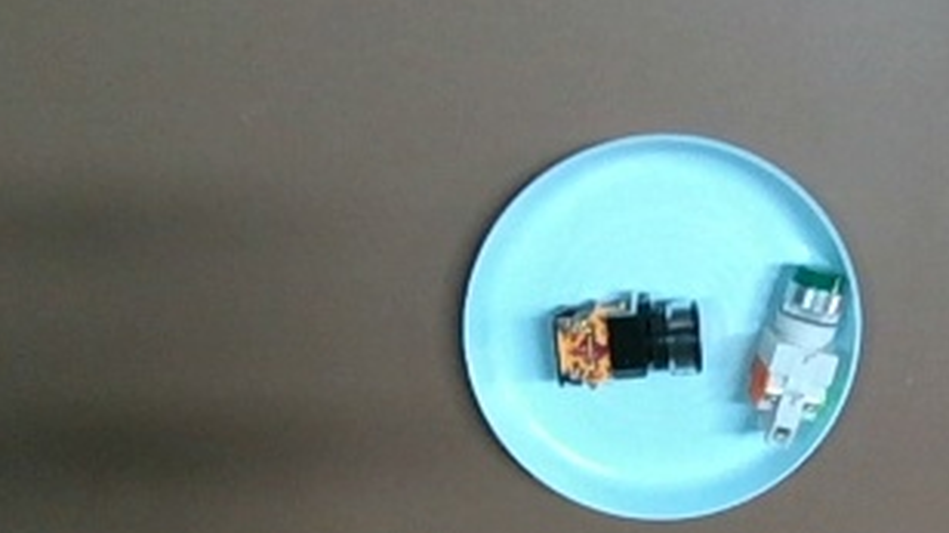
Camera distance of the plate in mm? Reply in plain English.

The plate appears at a camera distance of 594 mm.

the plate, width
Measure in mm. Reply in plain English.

The width of the plate is 187 mm.

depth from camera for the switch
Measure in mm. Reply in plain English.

The estimated depth of the switch from the camera is 546 mm.

